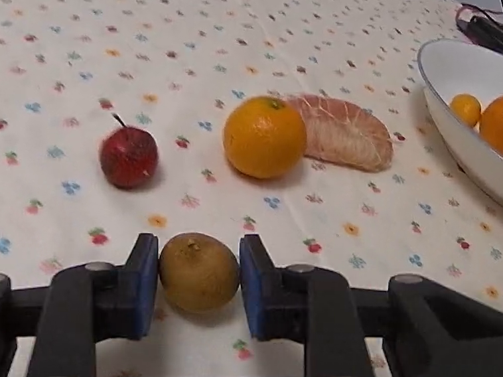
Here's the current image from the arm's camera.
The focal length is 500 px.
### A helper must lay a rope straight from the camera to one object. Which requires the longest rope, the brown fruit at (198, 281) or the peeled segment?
the peeled segment

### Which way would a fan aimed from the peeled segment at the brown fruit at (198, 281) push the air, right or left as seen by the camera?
left

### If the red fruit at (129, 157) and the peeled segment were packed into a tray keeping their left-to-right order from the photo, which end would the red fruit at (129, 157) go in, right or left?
left

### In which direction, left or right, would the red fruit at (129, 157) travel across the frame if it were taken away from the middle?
left

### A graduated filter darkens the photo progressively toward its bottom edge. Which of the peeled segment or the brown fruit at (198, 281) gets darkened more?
the brown fruit

